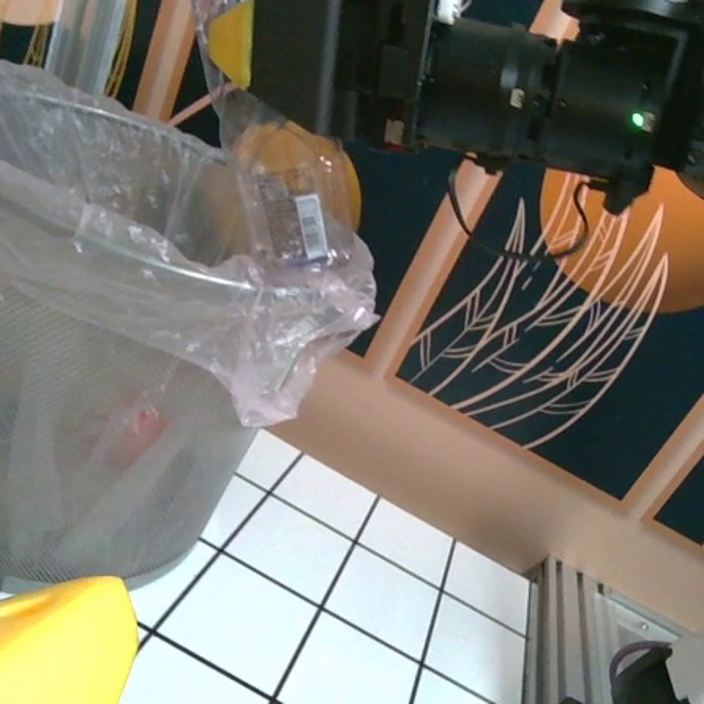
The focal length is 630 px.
- If the gripper pushed the barcode sideways away from itself, which way would the barcode slide, right or left, from the camera's view?
- Left.
- If the bag at (245, 316) must leave the photo by the nearest side, which way does it travel, right or left?
- Left.
